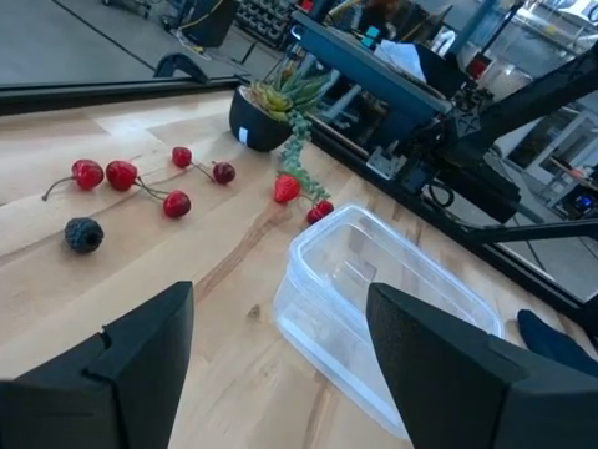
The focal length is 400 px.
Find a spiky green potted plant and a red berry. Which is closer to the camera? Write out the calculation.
Spiky green potted plant: pixel (268, 99), depth ≈ 54.9 cm
Red berry: pixel (121, 170), depth ≈ 34.5 cm
Compare the depths: 34.5 < 54.9
Closer: red berry
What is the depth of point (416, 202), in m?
0.751
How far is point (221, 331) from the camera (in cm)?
28.5
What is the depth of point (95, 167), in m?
0.330
